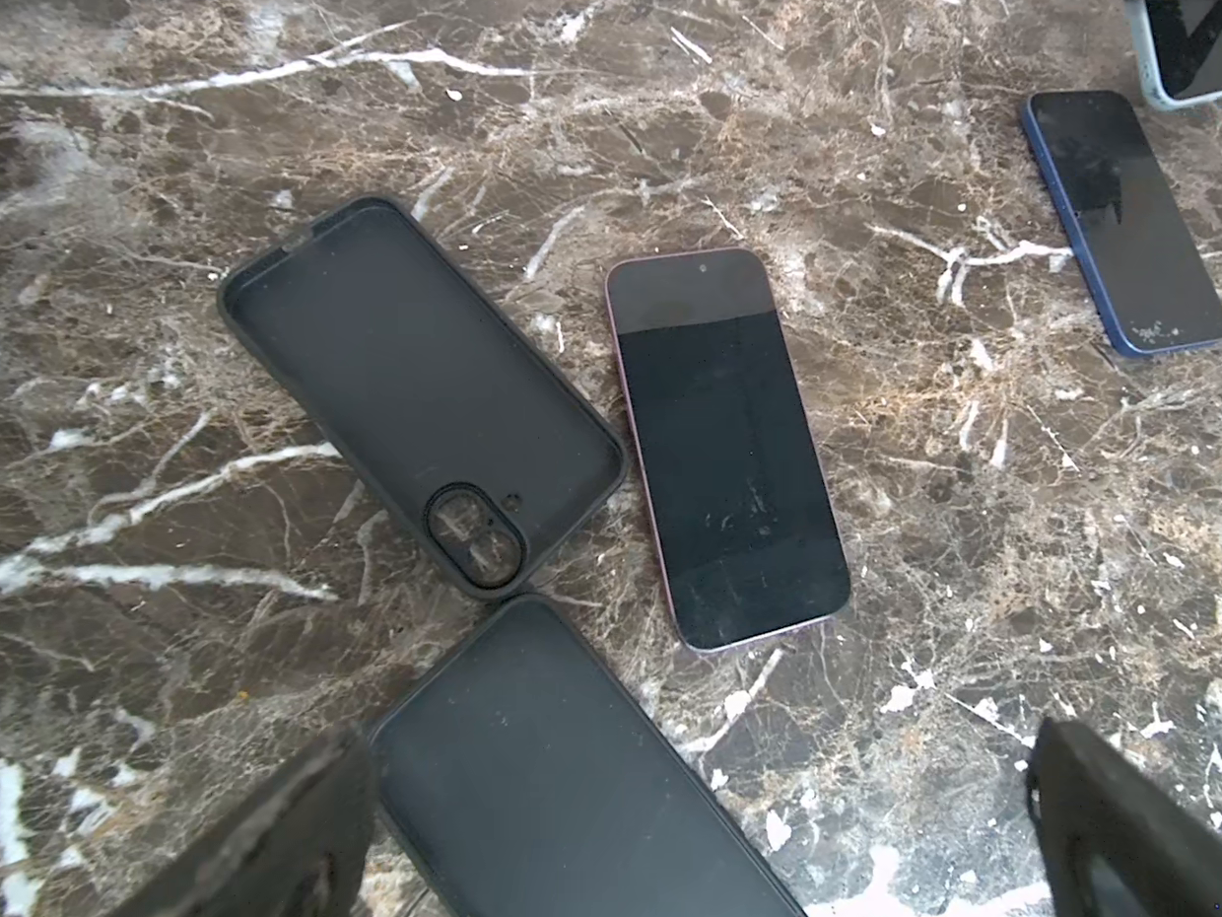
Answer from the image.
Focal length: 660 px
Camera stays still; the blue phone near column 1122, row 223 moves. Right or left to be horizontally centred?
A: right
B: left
B
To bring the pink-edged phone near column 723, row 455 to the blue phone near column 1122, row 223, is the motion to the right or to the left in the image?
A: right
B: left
A
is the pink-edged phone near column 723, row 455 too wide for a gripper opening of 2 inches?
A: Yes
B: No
A
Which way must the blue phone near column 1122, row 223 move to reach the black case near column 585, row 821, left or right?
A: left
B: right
A
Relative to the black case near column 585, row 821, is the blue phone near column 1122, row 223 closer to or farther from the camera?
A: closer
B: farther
B
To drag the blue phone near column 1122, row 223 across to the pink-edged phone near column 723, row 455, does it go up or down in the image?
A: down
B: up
A
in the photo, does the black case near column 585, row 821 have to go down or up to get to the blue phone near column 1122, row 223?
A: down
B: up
B
